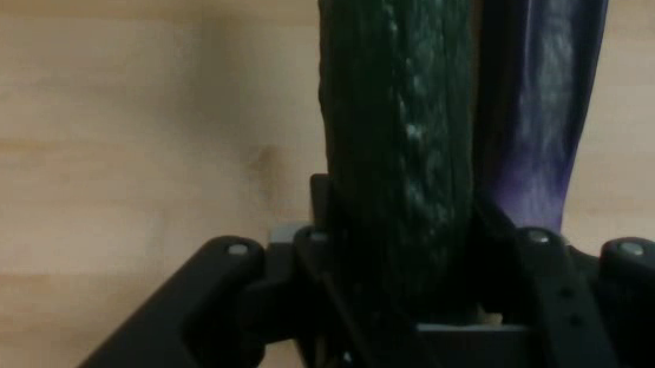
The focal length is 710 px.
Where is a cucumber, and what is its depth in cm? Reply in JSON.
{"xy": [397, 63], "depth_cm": 13.8}
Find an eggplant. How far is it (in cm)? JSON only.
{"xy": [545, 38], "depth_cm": 25.2}
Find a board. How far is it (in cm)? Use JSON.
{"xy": [77, 99], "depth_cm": 27.2}
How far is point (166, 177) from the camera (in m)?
0.269
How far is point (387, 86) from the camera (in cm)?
13.8
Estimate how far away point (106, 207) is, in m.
0.266
